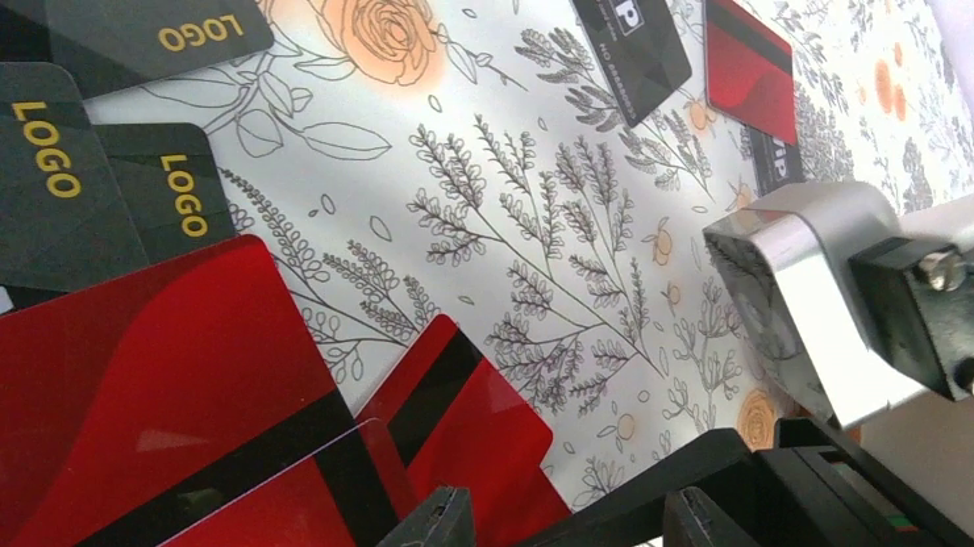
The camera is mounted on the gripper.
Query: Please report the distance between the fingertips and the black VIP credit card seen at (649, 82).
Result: Something like 17.0 cm.
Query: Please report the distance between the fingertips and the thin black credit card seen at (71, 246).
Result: Something like 9.4 cm.
